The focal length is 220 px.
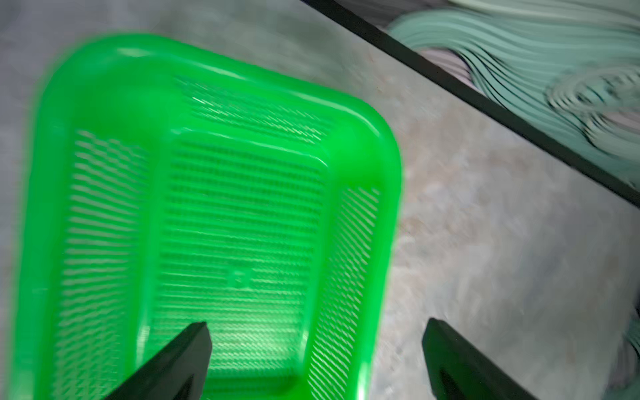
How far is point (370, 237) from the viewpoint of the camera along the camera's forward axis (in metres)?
0.205

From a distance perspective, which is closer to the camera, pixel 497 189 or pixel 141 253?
pixel 141 253

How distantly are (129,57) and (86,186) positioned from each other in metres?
0.088

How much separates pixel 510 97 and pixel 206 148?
410 millimetres

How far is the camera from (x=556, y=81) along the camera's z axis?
0.297m

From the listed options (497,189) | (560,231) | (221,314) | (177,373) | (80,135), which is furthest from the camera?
(560,231)

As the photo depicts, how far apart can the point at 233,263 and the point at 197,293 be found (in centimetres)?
4.8

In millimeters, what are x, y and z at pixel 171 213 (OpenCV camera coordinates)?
(-151, 10, 234)

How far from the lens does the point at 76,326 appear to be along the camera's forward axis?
0.162 m

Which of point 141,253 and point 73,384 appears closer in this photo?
point 73,384

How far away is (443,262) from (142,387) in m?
0.374

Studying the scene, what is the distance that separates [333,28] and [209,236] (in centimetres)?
27.8

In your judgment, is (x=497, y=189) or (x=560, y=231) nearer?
(x=497, y=189)

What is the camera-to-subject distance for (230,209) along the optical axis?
249 mm

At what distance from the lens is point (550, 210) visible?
386mm

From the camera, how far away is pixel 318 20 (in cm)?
27.4

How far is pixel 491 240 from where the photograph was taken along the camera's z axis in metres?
0.362

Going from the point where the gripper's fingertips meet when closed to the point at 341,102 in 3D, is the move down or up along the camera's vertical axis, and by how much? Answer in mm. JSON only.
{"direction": "up", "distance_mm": 122}

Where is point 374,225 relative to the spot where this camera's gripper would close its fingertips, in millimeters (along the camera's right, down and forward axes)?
(52, -31, 106)

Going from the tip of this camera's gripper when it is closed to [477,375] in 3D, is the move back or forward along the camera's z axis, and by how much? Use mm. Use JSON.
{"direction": "back", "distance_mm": 30}

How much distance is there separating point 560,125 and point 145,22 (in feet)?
1.864

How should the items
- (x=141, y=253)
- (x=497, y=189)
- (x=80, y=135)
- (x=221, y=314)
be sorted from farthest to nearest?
(x=497, y=189) → (x=221, y=314) → (x=141, y=253) → (x=80, y=135)

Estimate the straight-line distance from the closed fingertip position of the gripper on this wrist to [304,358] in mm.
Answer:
230

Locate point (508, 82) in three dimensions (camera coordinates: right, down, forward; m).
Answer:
(0.263, -0.154, 0.305)

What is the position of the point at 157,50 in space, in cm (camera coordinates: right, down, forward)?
(-9.9, -8.9, 14.0)

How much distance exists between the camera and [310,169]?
0.264 meters

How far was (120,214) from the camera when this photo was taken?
199 mm
